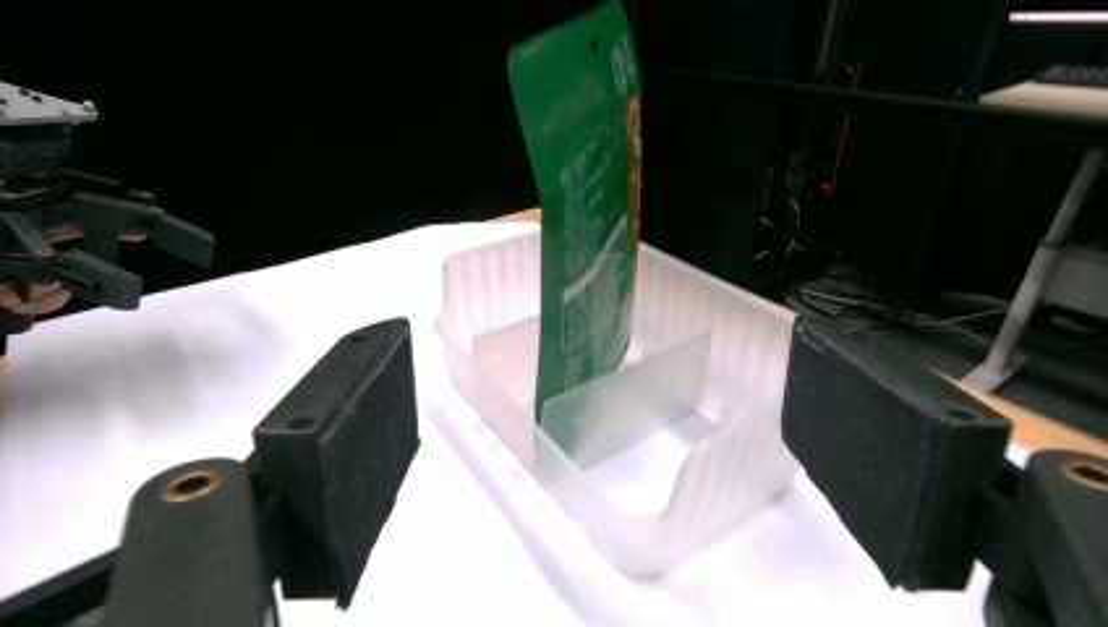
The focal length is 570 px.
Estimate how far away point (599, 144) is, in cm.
26.1
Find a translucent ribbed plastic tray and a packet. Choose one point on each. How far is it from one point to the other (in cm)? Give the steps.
Translucent ribbed plastic tray: at (657, 453), depth ≈ 34.8 cm
Packet: at (576, 79), depth ≈ 23.6 cm
Difference in the image plane ≈ 19.1 cm
Depth difference = 34.8 − 23.6 = 11.2 cm
Total distance = √(difference in the image plane² + depth difference²) = √(19.1² + 11.2²) = 22.1 cm
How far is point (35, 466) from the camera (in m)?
0.339
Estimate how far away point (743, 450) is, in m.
0.247
